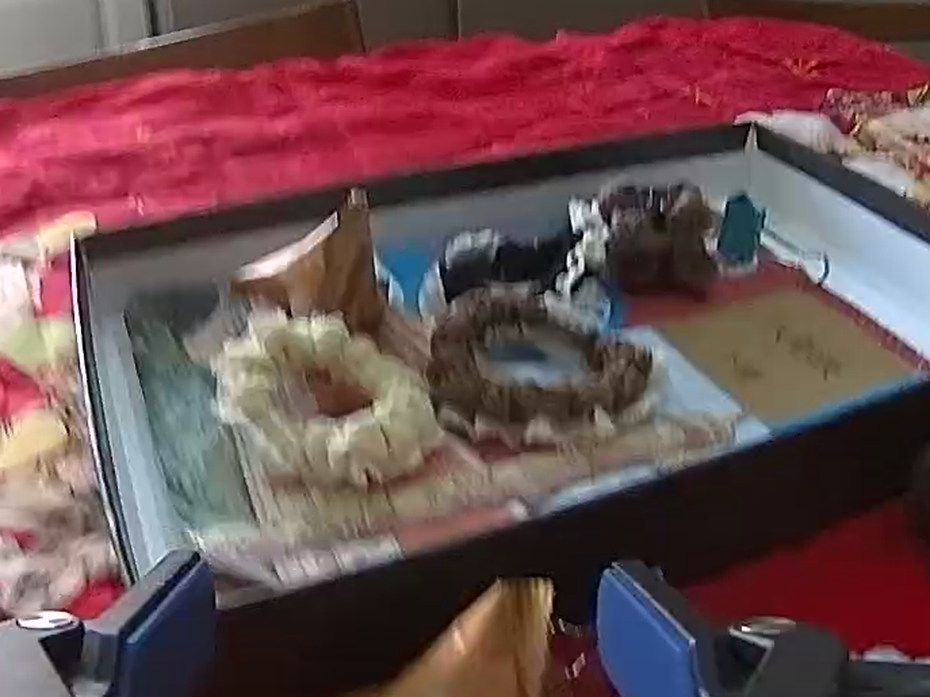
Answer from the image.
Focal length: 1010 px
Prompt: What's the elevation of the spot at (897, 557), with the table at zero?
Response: It's 0.0 centimetres up.

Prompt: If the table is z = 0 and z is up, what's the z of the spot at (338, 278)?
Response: Its height is 3.5 centimetres.

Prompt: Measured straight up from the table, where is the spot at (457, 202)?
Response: It's 2.0 centimetres up.

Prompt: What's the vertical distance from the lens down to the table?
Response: It's 19.3 centimetres up.

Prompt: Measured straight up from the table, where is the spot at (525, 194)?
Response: Its height is 1.8 centimetres.

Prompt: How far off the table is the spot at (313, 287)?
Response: It's 3.5 centimetres up.

